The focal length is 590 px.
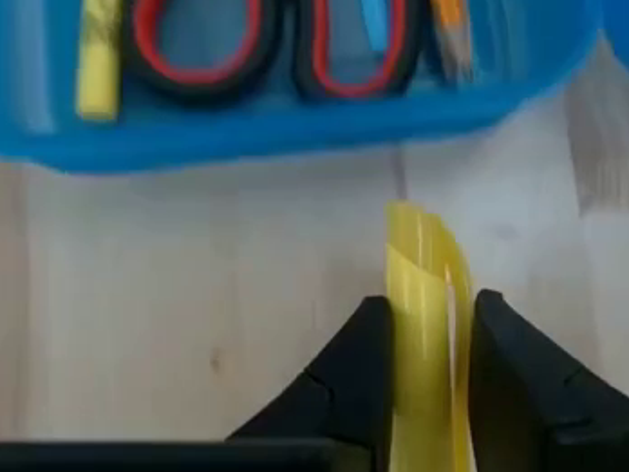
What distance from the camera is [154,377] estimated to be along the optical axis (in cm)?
14.2

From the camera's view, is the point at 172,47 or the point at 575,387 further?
the point at 172,47

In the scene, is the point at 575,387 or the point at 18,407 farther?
the point at 18,407

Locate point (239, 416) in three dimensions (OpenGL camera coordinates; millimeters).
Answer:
(-17, -42, -140)

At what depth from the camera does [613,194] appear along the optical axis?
14.3 centimetres

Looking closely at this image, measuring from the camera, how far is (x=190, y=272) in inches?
5.71

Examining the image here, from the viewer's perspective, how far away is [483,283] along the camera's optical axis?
0.141 m

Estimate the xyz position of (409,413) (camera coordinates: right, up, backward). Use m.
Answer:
(0.015, -0.029, -0.094)

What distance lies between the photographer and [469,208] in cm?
14.4

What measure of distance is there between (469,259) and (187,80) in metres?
0.080

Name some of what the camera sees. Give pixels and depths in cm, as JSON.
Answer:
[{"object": "yellow marker", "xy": [422, 330], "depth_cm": 9.7}]

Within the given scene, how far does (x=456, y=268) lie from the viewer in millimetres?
103

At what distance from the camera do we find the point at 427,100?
5.31 inches

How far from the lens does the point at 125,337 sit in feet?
0.472

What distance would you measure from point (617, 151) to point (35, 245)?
0.147 m

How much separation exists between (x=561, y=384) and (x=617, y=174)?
95 millimetres

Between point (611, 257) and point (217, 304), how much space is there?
98 millimetres
